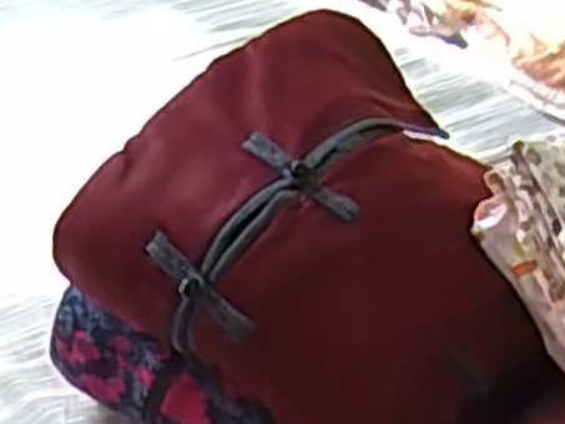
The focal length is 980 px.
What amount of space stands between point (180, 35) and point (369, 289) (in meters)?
0.761

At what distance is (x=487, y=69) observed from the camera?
1074mm

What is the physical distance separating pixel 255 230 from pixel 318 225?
0.123ft

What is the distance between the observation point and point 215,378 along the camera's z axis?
25.75 inches

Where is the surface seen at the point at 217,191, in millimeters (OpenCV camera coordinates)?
(-39, -13, 592)

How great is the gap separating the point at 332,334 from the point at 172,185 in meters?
0.138

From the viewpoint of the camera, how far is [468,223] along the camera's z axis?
611mm

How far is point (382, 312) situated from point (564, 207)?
0.382 ft

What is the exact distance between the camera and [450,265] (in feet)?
1.939

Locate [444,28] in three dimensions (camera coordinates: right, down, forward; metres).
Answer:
(0.189, -0.214, 1.126)

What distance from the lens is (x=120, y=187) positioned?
0.627m

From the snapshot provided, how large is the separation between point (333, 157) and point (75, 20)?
2.592ft

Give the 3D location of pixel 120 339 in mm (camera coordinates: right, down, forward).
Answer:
(-113, 89, 691)

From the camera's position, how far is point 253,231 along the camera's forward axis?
568mm

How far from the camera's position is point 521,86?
3.441ft

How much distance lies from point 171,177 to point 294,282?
11.4 cm

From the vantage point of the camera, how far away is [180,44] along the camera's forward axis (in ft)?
4.081

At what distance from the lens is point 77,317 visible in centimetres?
70.3
